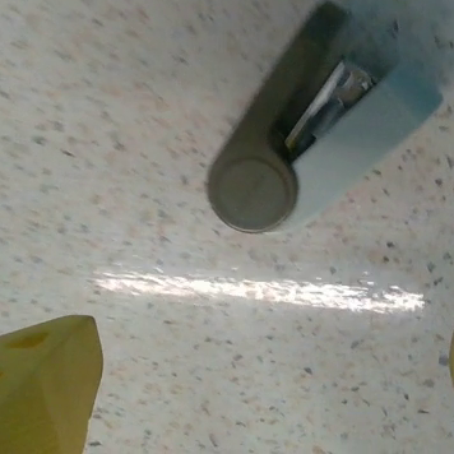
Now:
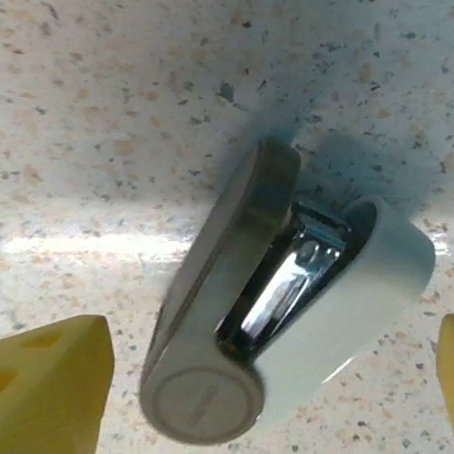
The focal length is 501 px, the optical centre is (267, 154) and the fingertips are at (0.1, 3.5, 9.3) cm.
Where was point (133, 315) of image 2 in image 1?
[205, 133]
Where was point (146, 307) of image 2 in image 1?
[215, 126]
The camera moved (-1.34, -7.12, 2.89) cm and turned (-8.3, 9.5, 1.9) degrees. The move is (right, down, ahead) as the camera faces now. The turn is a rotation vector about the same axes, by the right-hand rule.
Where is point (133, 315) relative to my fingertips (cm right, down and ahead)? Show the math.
Match in image 1: (205, 133)
Lens distortion: small
Without the rotation = (205, 133) rotated by (8.3, -9.5, -1.9) degrees = (114, 61)
Parallax in y = 61 − 315 = -254 px
Pixels from centre = 61 − 154 = -93 px
Depth = (focal length × move down − pixels from centre × move ahead) ÷ parallax = (501 × (-7.12) − (-93) × 2.89) ÷ (-254) = (-3567.12 − (-268.77)) ÷ (-254) = -3298.35 ÷ (-254) = 13.0 cm
Right of the camera = (x − centre x) × depth ÷ focal length = (133 − 267) × 13.0 ÷ 501 = -3.5 cm
Down from the camera = (y − centre y) × depth ÷ focal length = (315 − 154) × 13.0 ÷ 501 = 4.2 cm
Offset = (right, down, depth) − fingertips = (-3.5, 4.2, 13.0) − (0.1, 3.5, 9.3) = (-3.6, 0.7, 3.7) cm
If I closed now, would that point be between the fingertips? no
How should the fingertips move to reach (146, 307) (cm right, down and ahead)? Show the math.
Match in image 1: (215, 126)
Lens distortion: small
Without the rotation = (215, 126) rotated by (8.3, -9.5, -1.9) degrees = (125, 53)
Parallax in y = 53 − 307 = -254 px
Pixels from centre = 53 − 154 = -101 px
Depth = (focal length × move down − pixels from centre × move ahead) ÷ parallax = (501 × (-7.12) − (-101) × 2.89) ÷ (-254) = (-3567.12 − (-291.89)) ÷ (-254) = -3275.23 ÷ (-254) = 12.9 cm
Right of the camera = (x − centre x) × depth ÷ focal length = (146 − 267) × 12.9 ÷ 501 = -3.1 cm
Down from the camera = (y − centre y) × depth ÷ focal length = (307 − 154) × 12.9 ÷ 501 = 3.9 cm
Offset = (right, down, depth) − fingertips = (-3.1, 3.9, 12.9) − (0.1, 3.5, 9.3) = (-3.2, 0.4, 3.6) cm
If I closed now, would that point be between the fingertips? no
